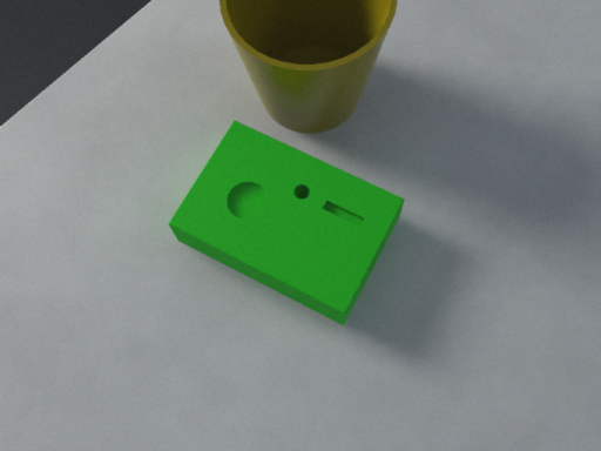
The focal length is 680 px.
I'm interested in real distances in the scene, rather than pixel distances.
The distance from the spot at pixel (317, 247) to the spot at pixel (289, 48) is 0.129 m.
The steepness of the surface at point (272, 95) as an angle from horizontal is 81°.
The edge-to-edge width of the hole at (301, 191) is 0.008 m.
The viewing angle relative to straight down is 21°.
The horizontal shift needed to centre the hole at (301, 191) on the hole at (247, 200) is 0.027 m.
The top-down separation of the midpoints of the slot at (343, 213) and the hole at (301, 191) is 0.023 m.
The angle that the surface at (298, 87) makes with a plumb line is 9°.
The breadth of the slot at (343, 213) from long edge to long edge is 0.005 m.
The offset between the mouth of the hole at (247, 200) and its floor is 0.003 m.
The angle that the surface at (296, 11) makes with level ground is 81°.
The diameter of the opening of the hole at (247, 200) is 0.020 m.
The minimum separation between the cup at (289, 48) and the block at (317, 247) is 0.016 m.
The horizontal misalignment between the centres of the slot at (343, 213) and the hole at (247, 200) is 0.047 m.
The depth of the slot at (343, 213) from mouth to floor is 0.003 m.
